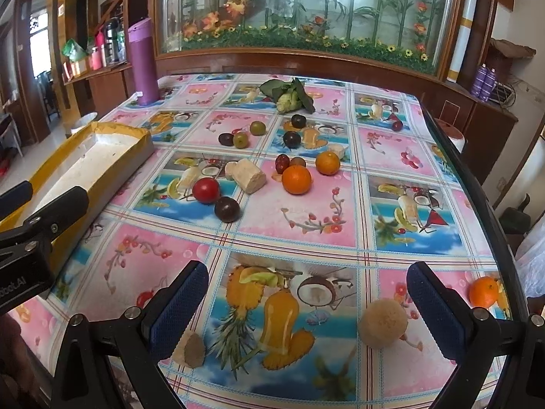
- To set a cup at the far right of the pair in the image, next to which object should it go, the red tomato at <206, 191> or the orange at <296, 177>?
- the orange
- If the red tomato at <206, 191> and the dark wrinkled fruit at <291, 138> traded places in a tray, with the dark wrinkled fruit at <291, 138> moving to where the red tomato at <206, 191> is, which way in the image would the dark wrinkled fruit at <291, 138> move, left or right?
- left
